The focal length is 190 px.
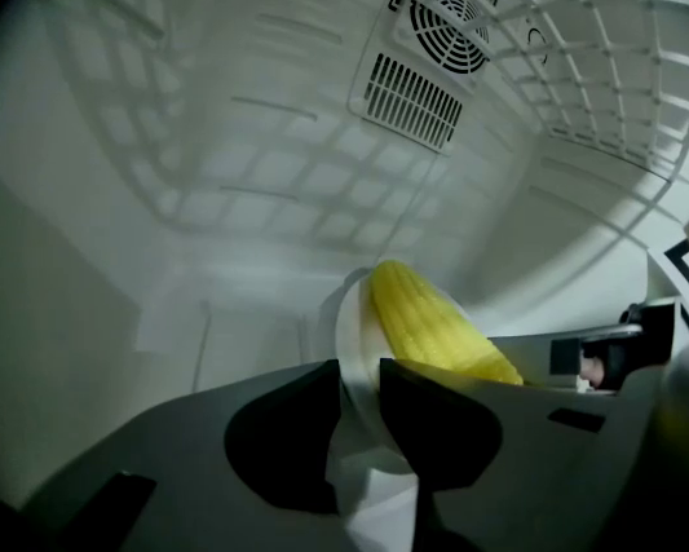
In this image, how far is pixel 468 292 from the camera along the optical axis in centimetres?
23.6

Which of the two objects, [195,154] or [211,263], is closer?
[195,154]

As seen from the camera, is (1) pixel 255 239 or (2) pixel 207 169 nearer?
(2) pixel 207 169

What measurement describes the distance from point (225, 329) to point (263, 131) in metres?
0.130

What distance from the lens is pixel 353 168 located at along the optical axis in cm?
13.6

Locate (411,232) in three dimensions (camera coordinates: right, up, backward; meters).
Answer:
(0.067, 0.044, -0.186)

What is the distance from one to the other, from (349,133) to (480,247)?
0.216 m

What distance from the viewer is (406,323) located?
12.5cm

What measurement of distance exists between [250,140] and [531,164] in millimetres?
295

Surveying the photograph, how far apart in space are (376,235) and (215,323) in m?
0.148

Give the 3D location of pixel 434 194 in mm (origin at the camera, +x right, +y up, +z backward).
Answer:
(86, 79, -167)

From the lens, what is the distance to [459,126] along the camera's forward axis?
12.9 cm

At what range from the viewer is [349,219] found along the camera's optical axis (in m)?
0.160

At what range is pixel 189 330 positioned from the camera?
10.6 cm

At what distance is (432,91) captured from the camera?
10.8 cm

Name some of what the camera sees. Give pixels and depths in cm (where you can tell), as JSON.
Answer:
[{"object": "yellow corn cob", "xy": [438, 327], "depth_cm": 11.9}, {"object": "white wire shelf", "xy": [591, 53]}, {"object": "round fan vent", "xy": [449, 30]}, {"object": "small white plate", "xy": [350, 353]}]

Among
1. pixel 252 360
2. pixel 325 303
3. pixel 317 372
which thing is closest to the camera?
pixel 317 372

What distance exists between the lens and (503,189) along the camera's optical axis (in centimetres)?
17.7
